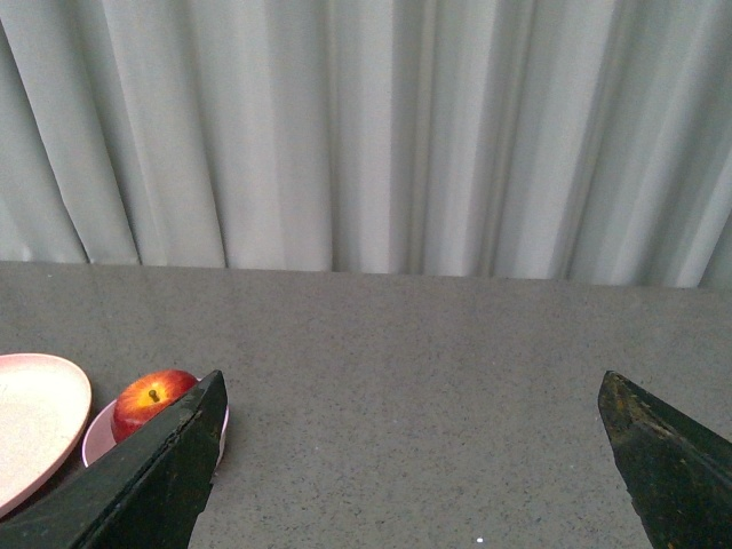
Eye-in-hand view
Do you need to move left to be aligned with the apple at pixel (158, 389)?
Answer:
Yes
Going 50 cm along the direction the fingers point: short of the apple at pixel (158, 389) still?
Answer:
No
